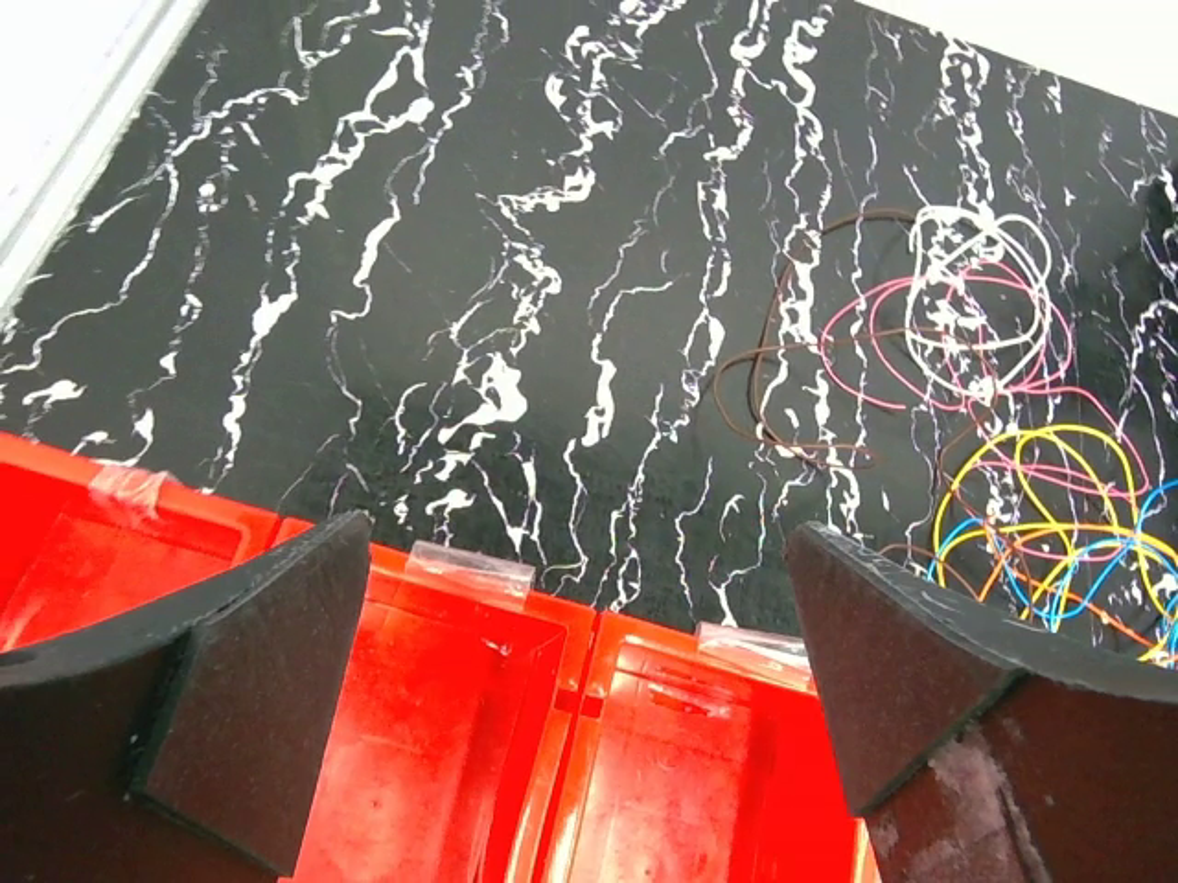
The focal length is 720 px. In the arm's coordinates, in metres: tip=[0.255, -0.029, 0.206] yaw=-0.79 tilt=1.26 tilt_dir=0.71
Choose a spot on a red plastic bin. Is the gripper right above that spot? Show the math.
Red plastic bin: at (83, 561)
Where the gripper would land: (512, 635)
Gap right in the image ≈ -0.183 m
Gap up in the image ≈ 0.030 m
Image right, in the arm's axes = (cos(yaw), sin(yaw)) = (cos(-0.79), sin(-0.79)) = (0.704, -0.710)
Image up, in the arm's axes = (-sin(yaw), cos(yaw)) = (0.710, 0.704)
Move = gap right · image right + gap up · image up = -0.183 · (0.704, -0.710) + 0.030 · (0.710, 0.704) = (-0.108, 0.151) m
New position = tip + move = (0.255, -0.029) + (-0.108, 0.151) = (0.147, 0.122) m
Length of the move = √((-0.108)² + 0.151²) = 0.186 m
Lined up (within 0.02 m)? 0.186 ≥ 0.02, so no
